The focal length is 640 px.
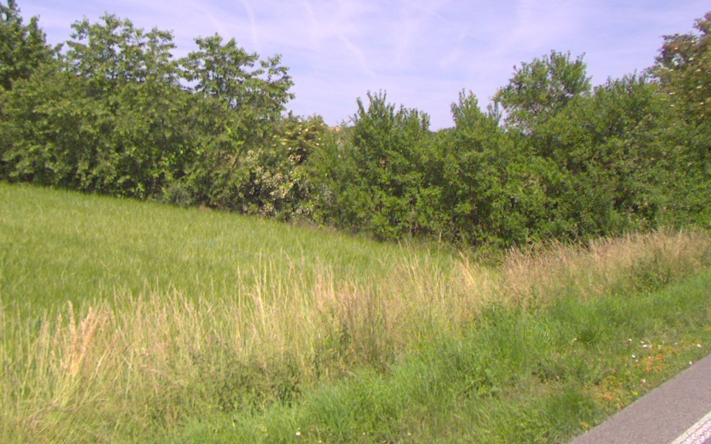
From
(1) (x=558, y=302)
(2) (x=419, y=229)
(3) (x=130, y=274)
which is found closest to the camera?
(1) (x=558, y=302)

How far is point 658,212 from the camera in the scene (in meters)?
18.6

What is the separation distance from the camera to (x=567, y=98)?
21138 millimetres

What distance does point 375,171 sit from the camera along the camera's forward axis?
2058cm

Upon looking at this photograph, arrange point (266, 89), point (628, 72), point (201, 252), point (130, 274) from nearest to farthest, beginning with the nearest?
1. point (130, 274)
2. point (201, 252)
3. point (628, 72)
4. point (266, 89)

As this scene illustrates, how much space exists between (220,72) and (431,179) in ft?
26.2

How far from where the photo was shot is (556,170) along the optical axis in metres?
18.5

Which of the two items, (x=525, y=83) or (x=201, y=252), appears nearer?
(x=201, y=252)

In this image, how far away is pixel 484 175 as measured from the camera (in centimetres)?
1874

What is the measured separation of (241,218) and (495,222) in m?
7.38

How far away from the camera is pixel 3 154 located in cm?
2313

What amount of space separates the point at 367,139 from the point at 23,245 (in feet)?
39.7

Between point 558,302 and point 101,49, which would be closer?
point 558,302

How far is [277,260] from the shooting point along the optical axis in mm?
13926

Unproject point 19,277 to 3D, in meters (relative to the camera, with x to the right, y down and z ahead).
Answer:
(-5.08, 0.83, 9.15)

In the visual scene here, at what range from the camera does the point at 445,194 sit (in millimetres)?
19616

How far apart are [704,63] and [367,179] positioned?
1197 centimetres

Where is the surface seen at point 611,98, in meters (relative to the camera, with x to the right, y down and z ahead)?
(6.99, -3.34, 19.30)

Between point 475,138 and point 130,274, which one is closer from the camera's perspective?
point 130,274

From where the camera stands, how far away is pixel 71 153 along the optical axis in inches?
863

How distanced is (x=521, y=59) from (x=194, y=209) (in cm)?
1145

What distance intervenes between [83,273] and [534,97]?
1547 centimetres

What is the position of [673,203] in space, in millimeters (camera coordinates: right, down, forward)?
(8558, -528, 19465)
